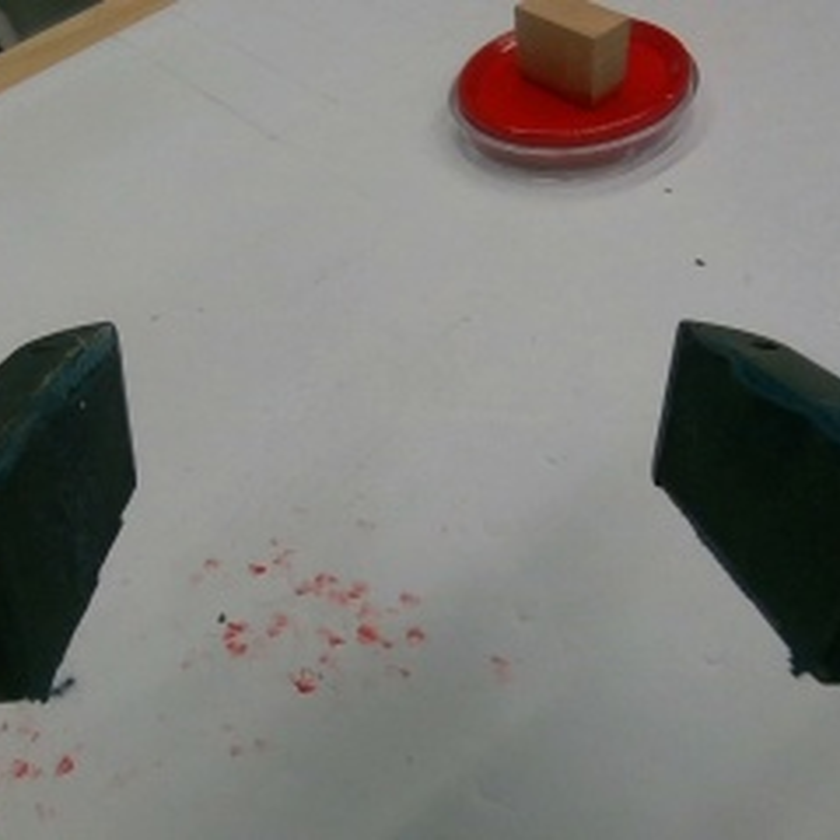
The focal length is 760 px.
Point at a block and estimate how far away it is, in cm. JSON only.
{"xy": [572, 47], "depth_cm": 23.0}
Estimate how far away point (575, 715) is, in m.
0.145
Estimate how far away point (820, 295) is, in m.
0.195
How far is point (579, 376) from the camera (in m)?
0.194
